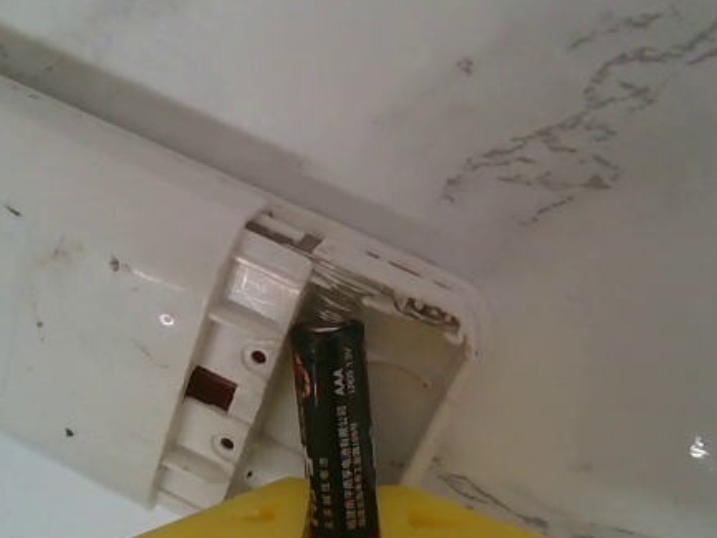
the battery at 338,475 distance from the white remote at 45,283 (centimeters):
5
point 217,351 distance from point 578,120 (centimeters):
6
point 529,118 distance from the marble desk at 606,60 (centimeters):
1
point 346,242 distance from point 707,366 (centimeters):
5
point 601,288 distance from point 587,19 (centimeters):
3
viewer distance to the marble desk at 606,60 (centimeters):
8
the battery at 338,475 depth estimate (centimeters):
8
